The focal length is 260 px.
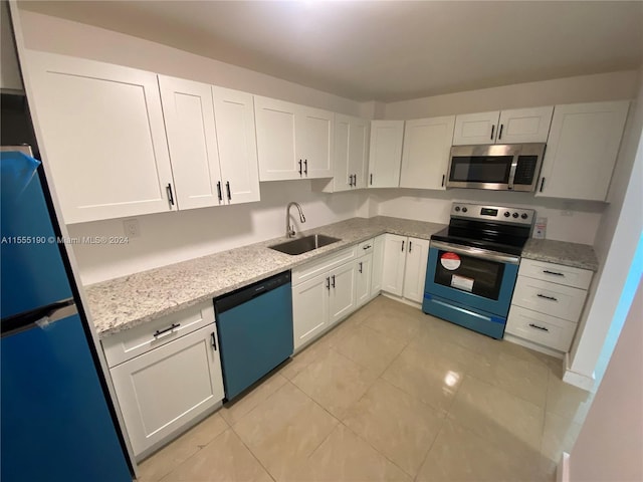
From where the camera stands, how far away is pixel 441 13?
1.33 m

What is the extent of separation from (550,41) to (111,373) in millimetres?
3103

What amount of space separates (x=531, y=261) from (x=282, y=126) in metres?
2.39

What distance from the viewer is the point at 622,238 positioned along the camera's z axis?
1644mm

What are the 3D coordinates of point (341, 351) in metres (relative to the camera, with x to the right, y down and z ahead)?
(0.18, 1.02, 2.35)

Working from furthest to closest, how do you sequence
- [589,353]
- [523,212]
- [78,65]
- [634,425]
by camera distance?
[523,212]
[589,353]
[78,65]
[634,425]

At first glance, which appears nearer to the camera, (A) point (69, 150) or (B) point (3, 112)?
(B) point (3, 112)

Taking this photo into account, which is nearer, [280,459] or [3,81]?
[3,81]

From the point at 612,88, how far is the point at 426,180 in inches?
61.1

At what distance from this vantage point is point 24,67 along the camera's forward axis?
35.6 inches

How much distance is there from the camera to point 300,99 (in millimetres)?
2537

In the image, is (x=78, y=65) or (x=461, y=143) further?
(x=461, y=143)

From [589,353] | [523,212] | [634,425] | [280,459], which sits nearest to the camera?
[634,425]

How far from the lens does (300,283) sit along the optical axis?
211cm

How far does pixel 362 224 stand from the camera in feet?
10.5

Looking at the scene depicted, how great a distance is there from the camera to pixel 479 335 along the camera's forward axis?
8.43 feet

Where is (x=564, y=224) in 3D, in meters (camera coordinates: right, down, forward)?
(2.33, -0.16, 2.47)

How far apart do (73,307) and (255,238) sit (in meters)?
1.46

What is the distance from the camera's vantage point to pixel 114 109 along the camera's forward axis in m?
1.29

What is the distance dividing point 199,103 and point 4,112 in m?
0.86

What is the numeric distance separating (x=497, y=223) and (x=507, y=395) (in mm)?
1602

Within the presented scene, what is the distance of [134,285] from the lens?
157cm

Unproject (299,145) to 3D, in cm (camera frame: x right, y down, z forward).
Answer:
(-19, -82, 221)
